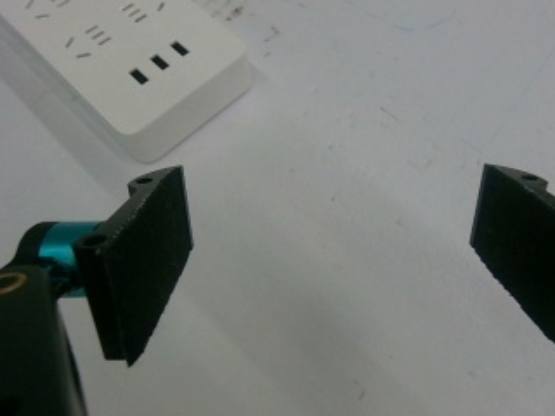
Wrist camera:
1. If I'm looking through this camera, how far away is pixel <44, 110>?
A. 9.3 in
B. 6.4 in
A.
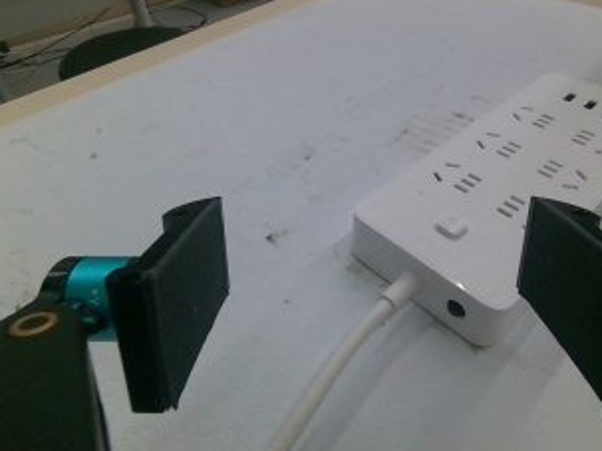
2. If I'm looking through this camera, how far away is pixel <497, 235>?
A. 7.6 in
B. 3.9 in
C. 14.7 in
A.
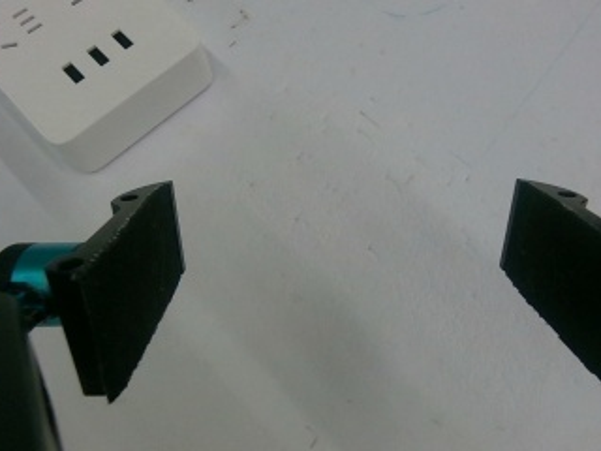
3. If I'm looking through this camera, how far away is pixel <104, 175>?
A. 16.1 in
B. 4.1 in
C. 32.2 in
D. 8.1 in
D.
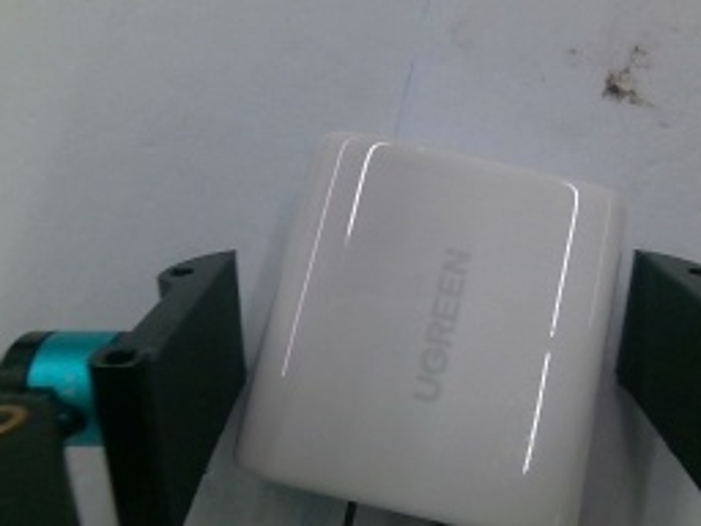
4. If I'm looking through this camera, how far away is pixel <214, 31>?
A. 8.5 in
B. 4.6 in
B.
